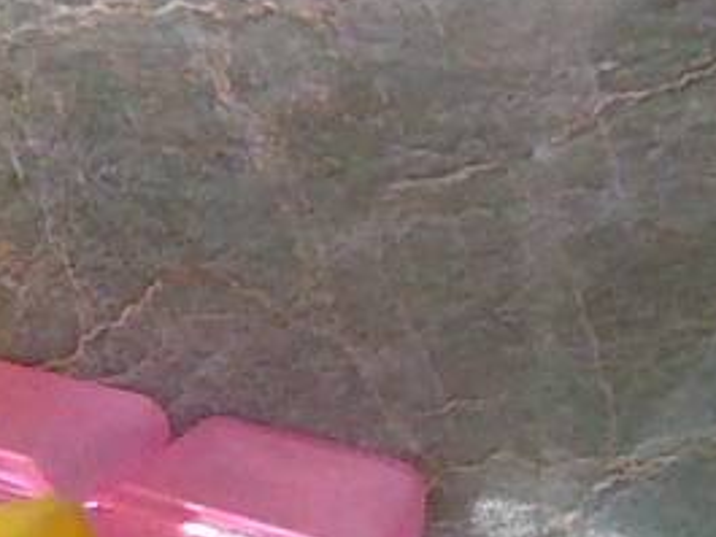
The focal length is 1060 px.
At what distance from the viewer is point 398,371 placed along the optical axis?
0.11 meters

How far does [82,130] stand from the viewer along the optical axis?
4.48 inches

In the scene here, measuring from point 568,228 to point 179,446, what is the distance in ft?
0.14

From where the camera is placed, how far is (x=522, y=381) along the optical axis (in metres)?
0.10

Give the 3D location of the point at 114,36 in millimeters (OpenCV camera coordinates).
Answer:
(-25, -24, 109)

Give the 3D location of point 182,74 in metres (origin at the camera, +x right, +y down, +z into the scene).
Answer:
(-0.018, -0.020, 0.108)

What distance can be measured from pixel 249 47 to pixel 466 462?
0.05 meters

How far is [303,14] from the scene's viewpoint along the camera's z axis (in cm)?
10.1

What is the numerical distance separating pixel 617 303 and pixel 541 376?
1.1cm

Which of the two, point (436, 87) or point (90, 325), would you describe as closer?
point (436, 87)

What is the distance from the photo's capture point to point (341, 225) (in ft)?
0.35

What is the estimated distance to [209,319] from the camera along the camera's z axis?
0.376 feet

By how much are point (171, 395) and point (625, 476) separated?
0.161 ft

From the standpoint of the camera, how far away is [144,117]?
0.11 m

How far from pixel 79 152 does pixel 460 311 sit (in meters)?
0.04

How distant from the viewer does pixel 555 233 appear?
0.10 m

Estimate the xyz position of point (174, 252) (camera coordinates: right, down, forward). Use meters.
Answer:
(-0.019, -0.002, 0.114)

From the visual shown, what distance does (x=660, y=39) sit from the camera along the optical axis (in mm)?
90
